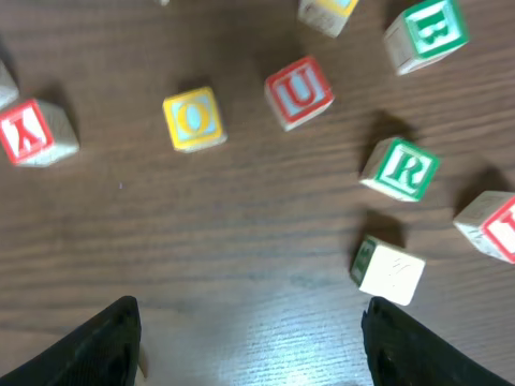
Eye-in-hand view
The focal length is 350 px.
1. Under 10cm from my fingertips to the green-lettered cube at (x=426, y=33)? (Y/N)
N.
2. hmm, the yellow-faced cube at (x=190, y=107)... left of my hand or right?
left
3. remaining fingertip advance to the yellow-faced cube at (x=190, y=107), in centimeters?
13.2
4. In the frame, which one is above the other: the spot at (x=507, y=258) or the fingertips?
The spot at (x=507, y=258).
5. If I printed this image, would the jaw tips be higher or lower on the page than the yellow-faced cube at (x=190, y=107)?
Lower.
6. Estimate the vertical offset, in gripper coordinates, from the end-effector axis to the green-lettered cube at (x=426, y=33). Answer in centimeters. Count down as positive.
-6.7
